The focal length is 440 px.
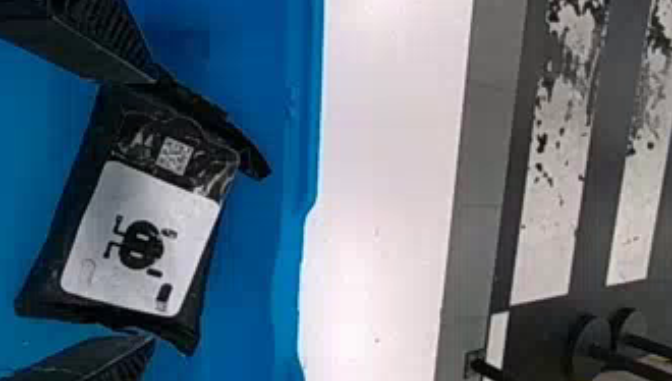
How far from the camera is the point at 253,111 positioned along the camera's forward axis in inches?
8.67

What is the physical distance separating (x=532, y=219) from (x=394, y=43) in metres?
1.613

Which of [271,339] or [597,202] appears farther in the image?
[597,202]

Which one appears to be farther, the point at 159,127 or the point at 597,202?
the point at 597,202

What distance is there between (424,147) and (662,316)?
2951 millimetres

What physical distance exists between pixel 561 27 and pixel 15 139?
189.0 cm

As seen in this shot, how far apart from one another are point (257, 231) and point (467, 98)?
4.476ft

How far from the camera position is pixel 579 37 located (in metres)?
1.772

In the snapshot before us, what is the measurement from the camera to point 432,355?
38.1cm

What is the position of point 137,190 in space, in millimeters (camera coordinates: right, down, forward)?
(-88, 0, 191)

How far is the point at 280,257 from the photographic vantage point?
0.212m

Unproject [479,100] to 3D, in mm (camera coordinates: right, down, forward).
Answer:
(475, -297, 1500)

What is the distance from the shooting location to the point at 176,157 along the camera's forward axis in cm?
19.3

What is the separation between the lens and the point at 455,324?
157.7cm

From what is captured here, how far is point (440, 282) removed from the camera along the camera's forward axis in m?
0.375

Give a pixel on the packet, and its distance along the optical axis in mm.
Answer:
[145,237], 197 mm

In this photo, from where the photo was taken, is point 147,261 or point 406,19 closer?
point 147,261

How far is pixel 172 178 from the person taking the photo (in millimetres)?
195
